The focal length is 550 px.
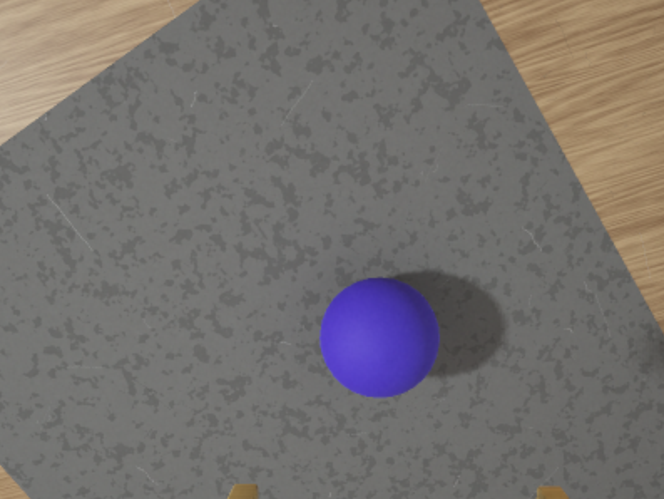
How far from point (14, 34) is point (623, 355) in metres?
0.344

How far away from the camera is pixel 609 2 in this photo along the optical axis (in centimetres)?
25.6

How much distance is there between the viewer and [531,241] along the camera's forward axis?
0.279m

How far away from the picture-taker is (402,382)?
0.241 meters

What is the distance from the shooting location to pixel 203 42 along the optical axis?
267 millimetres

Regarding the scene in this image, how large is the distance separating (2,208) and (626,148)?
31.2cm

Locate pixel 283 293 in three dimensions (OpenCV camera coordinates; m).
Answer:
(-0.025, 0.023, 0.289)

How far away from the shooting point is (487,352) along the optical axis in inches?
11.47

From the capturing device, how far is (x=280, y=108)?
0.889ft

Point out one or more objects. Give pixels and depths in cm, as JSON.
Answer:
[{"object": "ball", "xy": [380, 337], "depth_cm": 23.4}]

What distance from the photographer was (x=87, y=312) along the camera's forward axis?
0.295m

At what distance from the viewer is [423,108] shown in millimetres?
268

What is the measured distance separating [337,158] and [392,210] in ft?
0.124

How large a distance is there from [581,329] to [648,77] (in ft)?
0.422

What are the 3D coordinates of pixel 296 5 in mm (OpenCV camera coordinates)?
(-16, -113, 262)
